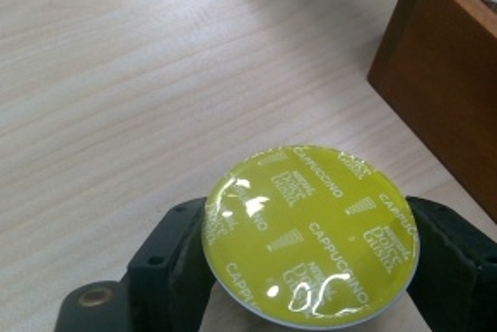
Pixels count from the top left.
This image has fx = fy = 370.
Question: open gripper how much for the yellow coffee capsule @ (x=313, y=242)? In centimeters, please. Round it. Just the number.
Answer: 5

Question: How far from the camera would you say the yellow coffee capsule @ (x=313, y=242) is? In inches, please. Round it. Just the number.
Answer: 3

